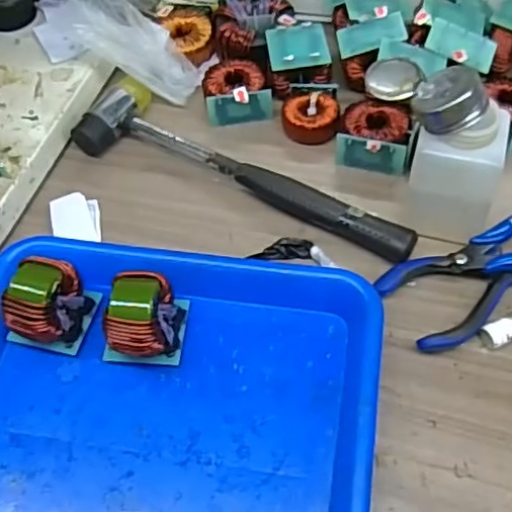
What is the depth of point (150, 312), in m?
0.358
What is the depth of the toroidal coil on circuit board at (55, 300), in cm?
38.3
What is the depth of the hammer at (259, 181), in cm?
46.1
